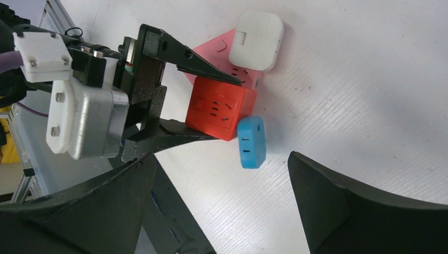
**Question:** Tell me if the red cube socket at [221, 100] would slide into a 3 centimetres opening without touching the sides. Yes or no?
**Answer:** no

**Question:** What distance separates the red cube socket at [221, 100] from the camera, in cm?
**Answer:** 24.0 centimetres

